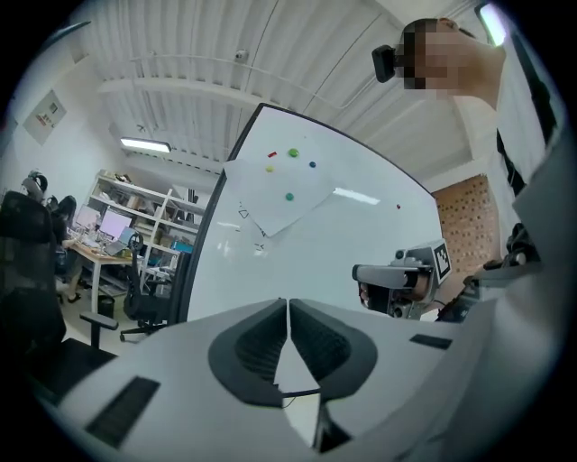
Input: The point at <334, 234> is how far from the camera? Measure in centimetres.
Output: 37
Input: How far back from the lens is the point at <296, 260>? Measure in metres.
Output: 0.32
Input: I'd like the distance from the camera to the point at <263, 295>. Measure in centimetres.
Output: 29
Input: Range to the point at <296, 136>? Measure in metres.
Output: 0.43
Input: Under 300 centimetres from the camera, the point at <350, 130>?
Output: Yes
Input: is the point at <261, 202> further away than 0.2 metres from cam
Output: Yes
